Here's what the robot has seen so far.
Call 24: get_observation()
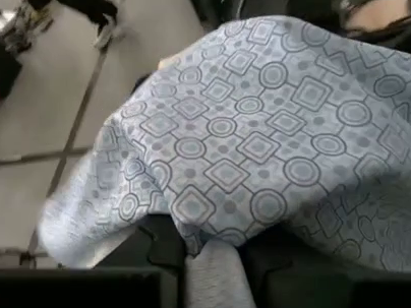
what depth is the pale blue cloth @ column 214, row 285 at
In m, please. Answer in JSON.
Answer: {"result_m": 0.06}
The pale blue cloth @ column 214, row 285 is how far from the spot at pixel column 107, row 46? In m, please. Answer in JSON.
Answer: {"result_m": 3.04}
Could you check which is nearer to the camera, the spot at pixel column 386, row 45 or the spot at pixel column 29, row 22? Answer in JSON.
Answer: {"result": "spot at pixel column 386, row 45"}
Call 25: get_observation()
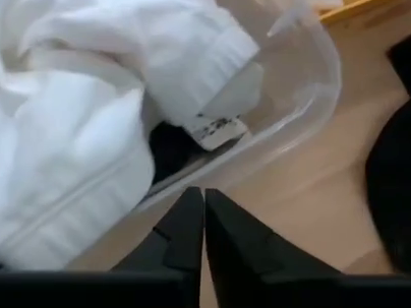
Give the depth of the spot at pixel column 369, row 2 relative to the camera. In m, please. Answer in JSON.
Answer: {"result_m": 0.28}
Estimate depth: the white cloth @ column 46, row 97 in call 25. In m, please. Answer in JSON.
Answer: {"result_m": 0.14}
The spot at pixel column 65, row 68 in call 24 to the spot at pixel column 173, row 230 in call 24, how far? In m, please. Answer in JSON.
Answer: {"result_m": 3.20}
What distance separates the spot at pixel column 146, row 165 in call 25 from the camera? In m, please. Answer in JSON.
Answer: {"result_m": 0.15}
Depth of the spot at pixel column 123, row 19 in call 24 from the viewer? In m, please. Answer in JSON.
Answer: {"result_m": 2.96}
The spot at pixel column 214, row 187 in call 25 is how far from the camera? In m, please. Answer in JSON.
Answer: {"result_m": 0.28}
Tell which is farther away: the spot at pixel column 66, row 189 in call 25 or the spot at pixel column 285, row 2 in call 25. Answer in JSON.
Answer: {"result": "spot at pixel column 285, row 2 in call 25"}
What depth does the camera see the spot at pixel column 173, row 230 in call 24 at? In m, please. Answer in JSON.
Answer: {"result_m": 0.07}
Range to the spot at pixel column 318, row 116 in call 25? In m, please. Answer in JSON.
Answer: {"result_m": 0.31}
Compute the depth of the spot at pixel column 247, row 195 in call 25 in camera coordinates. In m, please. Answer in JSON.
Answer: {"result_m": 0.29}
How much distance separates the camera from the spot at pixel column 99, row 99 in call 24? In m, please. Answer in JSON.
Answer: {"result_m": 2.44}
